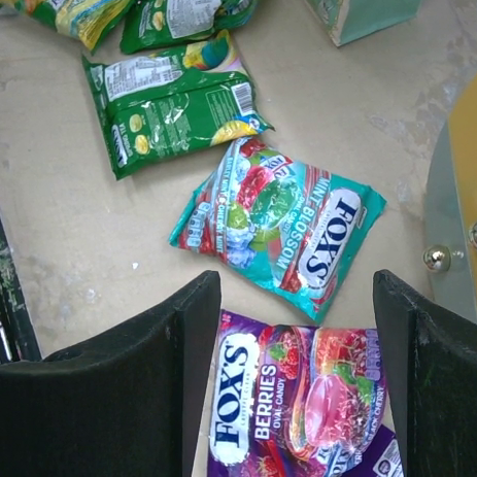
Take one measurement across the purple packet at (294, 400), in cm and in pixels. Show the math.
True span: about 13.1 cm
Edge pixels: (214, 393), (383, 409)
Apparent span = sqrt((383 - 214)^2 + (409 - 393)^2) = 170 px
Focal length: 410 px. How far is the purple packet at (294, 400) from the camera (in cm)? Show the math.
Distance from the camera = focal length * true span / apparent span = 410 * 13.1 / 170 = 31.6 cm
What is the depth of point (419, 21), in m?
0.458
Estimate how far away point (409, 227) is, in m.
0.390
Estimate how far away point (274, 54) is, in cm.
43.4
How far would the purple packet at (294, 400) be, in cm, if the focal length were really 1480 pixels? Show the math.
Distance from the camera = focal length * true span / apparent span = 1480 * 13.1 / 170 = 114.0 cm
